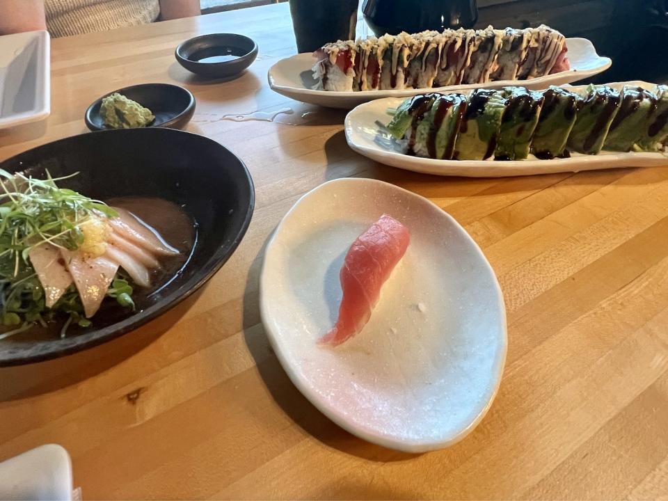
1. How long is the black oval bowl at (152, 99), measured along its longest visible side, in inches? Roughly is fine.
approximately 4 in
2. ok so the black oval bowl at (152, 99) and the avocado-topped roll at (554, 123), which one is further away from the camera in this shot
the black oval bowl
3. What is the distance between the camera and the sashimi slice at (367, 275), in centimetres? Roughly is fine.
approximately 29 cm
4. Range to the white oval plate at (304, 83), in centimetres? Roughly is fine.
approximately 49 cm
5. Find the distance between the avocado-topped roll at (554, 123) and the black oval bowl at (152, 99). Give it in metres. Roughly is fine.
approximately 0.32 m
